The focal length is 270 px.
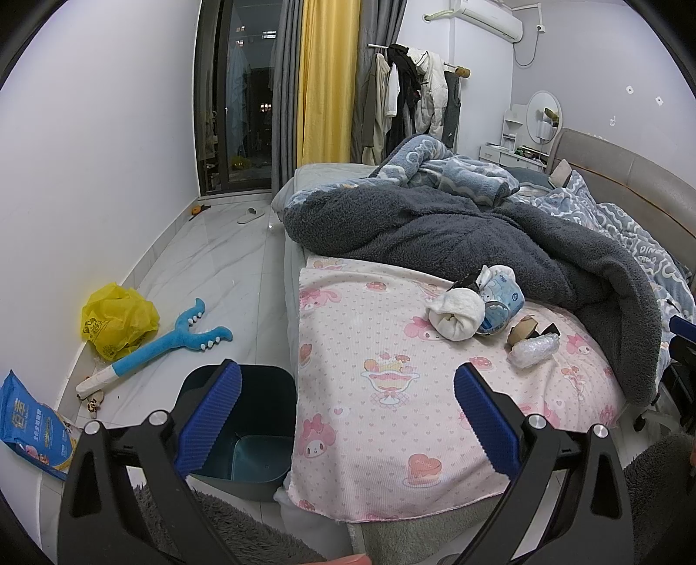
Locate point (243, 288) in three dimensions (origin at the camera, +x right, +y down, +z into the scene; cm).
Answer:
(-44.9, 0.0, 111.0)

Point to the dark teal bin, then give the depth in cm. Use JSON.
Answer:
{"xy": [260, 434], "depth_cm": 59.0}

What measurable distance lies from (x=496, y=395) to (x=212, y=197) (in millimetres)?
2477

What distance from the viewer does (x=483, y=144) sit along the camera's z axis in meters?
2.095

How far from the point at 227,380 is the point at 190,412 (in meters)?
0.026

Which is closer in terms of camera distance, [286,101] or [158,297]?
[158,297]

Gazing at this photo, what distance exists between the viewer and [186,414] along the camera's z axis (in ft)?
0.223

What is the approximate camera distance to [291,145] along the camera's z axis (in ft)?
5.783

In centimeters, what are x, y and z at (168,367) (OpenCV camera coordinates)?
(-59.9, 26.7, 73.1)

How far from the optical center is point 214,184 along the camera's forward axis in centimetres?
217.2

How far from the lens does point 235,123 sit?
1.897 m

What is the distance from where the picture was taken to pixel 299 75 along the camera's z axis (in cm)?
144.4

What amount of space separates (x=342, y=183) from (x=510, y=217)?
42.3 centimetres

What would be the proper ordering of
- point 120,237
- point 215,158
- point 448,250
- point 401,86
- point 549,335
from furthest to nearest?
point 215,158, point 401,86, point 120,237, point 448,250, point 549,335

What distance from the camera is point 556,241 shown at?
1.273ft

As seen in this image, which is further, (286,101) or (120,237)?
(286,101)

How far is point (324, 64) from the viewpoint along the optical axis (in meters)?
1.433

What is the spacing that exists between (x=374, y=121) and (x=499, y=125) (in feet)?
4.775
